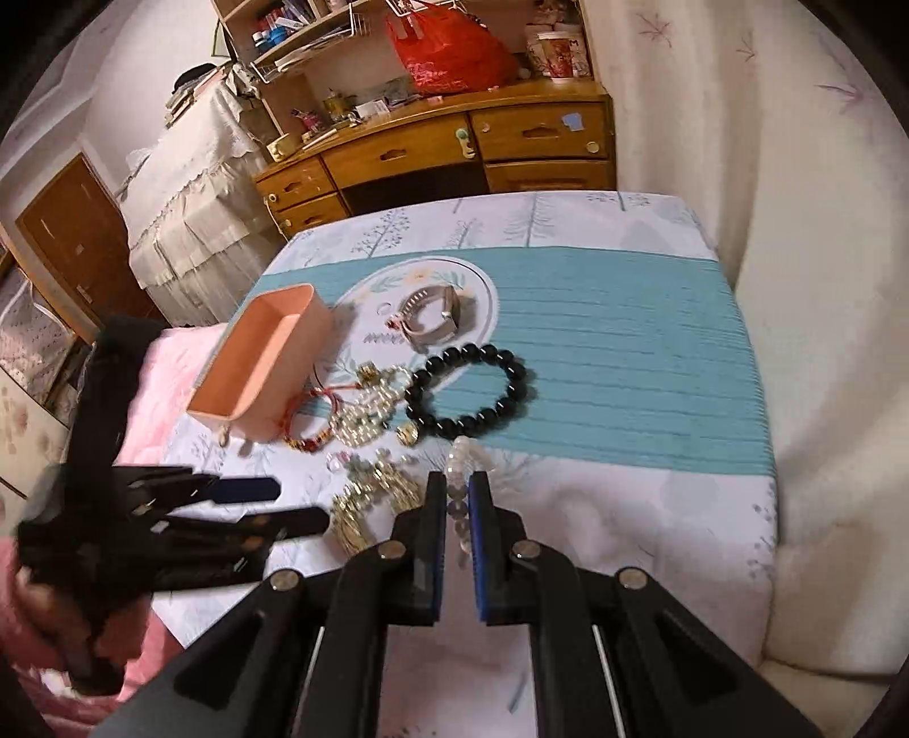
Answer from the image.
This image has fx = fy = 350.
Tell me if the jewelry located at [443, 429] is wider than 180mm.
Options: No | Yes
No
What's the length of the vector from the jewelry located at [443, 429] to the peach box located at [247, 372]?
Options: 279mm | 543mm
279mm
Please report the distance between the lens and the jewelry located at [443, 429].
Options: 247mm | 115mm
247mm
